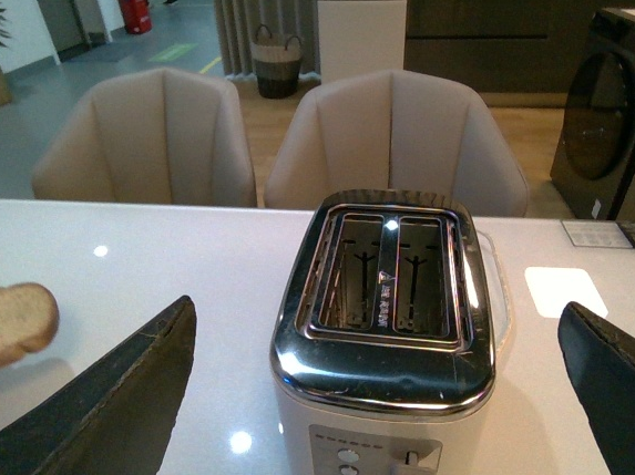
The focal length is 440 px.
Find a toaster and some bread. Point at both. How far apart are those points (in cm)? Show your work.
Toaster: at (382, 353), depth ≈ 28.2 cm
Bread: at (21, 310), depth ≈ 42.6 cm
Difference in the image plane ≈ 33.8 cm
Depth difference = 42.6 - 28.2 = 14.4 cm
Total distance = √(difference in the image plane² + depth difference²) = √(33.8² + 14.4²) = 36.7 cm
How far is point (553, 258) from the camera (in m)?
0.664
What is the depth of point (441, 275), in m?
0.360
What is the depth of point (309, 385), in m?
0.270
